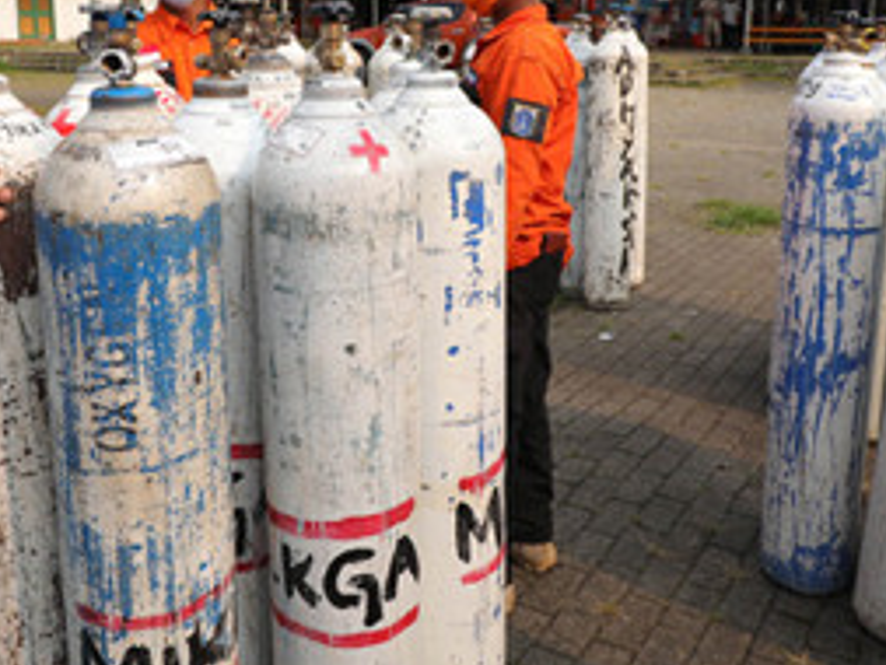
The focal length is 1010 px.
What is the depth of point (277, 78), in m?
2.758
